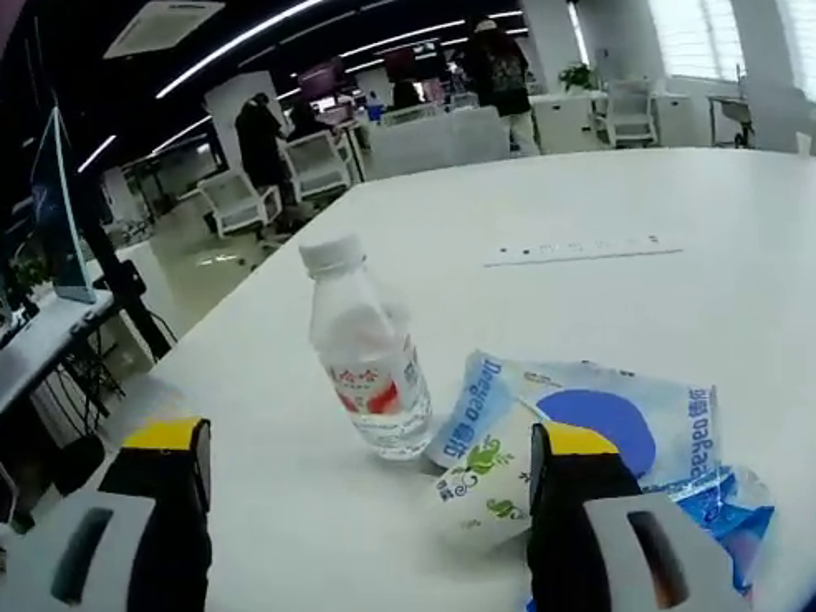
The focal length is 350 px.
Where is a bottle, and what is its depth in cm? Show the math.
Pixel: (360, 326)
Edges: (321, 361), (409, 337)
Apparent size = sqrt((409 - 321)**2 + (361 - 337)**2) = 91 px
Physical size ~ 5.2 cm
Distance from the camera = focal length * physical size / apparent size = 350 * 5.2 / 91 = 20.0 cm
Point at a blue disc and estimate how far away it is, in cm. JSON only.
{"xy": [606, 412], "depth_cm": 19.3}
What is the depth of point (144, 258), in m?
1.663
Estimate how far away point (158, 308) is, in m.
1.710
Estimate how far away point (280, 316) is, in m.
0.492
